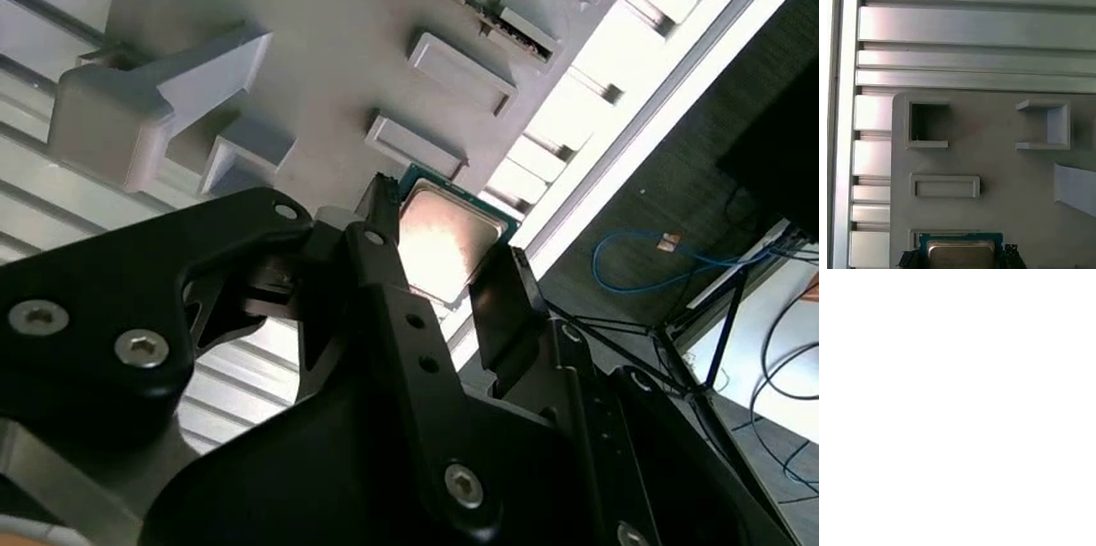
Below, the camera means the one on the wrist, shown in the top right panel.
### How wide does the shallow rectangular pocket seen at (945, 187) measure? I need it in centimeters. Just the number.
1.9

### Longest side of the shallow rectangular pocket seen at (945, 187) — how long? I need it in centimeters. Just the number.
5.8

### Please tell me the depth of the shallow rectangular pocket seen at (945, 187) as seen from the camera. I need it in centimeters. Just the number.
29.4

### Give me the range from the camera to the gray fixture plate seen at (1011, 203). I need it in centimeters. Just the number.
30.4

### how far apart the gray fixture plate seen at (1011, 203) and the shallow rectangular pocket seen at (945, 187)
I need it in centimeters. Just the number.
6.1

